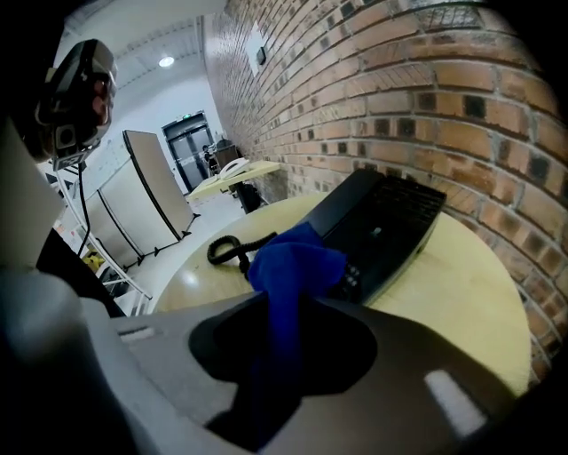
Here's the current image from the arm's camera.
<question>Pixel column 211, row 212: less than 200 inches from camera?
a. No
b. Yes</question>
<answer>b.</answer>
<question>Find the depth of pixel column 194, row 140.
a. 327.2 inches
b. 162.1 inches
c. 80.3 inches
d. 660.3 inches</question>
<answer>b.</answer>
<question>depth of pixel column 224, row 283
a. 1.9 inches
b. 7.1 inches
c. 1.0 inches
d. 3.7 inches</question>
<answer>b.</answer>
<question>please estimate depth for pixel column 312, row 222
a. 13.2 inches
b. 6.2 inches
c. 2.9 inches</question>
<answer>b.</answer>
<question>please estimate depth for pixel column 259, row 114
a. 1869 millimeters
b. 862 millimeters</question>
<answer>b.</answer>
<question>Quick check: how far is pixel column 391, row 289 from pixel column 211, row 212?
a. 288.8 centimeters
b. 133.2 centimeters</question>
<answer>a.</answer>
